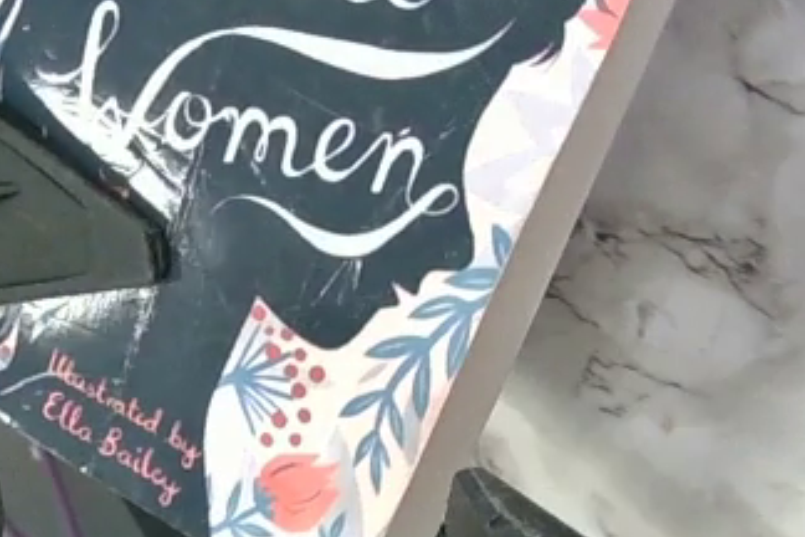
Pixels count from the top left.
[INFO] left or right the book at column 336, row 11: right
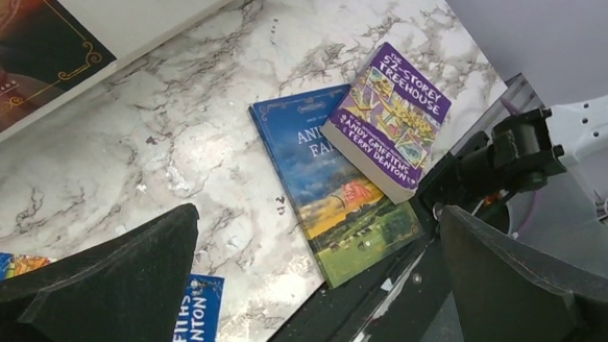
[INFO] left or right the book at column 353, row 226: right
